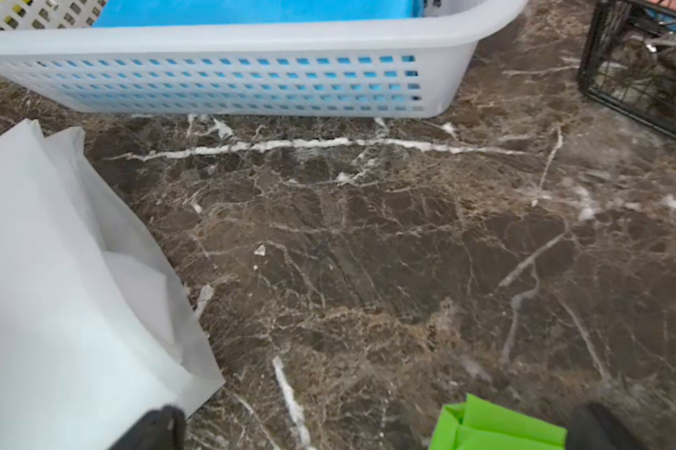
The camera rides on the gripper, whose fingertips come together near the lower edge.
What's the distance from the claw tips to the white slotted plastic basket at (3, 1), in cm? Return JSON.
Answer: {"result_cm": 35.5}
